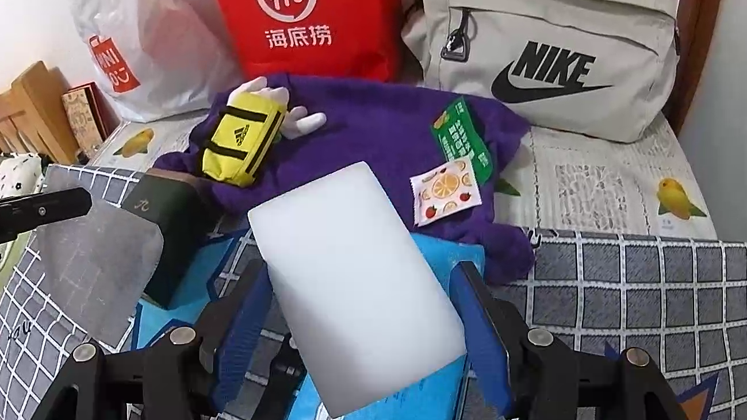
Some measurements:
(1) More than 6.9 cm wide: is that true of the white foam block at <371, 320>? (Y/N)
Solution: N.
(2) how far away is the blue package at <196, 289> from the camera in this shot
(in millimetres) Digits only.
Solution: 292
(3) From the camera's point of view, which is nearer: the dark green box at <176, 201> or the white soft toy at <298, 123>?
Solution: dark green box
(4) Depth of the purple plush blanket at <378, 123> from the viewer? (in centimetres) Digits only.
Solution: 41.6
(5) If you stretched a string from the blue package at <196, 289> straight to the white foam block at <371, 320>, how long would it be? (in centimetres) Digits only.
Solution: 25.5
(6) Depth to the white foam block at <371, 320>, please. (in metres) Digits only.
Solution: 0.101
